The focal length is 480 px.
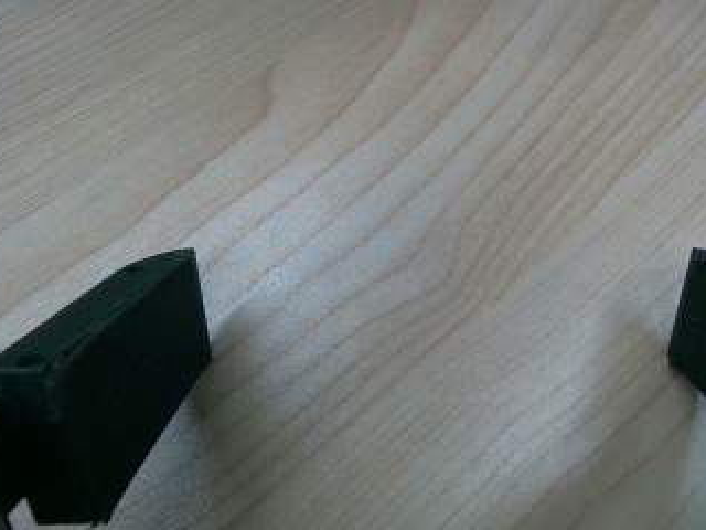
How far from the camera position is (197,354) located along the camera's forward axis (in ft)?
0.29

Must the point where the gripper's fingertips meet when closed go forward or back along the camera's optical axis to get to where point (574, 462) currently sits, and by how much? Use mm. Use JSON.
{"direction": "back", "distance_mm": 22}

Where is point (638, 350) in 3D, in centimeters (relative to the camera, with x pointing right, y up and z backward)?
(6.0, -1.8, -9.5)

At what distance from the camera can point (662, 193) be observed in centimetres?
10.9

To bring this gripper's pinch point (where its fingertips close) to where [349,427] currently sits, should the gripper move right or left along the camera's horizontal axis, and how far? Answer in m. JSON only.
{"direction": "left", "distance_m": 0.021}

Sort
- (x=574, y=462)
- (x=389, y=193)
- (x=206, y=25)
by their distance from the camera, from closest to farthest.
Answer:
(x=574, y=462)
(x=389, y=193)
(x=206, y=25)

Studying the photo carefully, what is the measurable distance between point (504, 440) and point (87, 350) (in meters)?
0.07

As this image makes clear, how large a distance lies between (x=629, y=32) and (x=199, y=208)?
0.420ft

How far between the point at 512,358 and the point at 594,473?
2.6cm

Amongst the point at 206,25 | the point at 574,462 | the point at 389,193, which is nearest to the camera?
the point at 574,462

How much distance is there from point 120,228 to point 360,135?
0.202ft

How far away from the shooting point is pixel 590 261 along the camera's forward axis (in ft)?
0.34

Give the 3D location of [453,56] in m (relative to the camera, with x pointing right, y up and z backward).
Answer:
(0.028, 0.058, -0.131)

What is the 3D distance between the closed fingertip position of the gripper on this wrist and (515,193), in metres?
0.03

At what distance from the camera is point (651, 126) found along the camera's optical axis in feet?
0.38

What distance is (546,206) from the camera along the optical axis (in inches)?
4.34

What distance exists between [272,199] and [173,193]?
0.080ft

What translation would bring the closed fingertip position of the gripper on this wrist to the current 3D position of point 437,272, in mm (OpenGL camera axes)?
(-2, 0, 4)

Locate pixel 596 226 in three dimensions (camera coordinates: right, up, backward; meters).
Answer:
(0.057, 0.009, -0.107)

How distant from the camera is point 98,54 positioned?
141 millimetres

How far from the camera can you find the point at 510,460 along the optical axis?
0.09 meters

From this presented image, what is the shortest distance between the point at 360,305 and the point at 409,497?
0.129ft

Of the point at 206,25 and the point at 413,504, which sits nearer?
the point at 413,504

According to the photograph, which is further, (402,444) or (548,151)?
(548,151)

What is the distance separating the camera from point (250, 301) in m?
0.11

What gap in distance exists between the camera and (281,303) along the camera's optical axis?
10.7 cm

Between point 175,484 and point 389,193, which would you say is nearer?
point 175,484
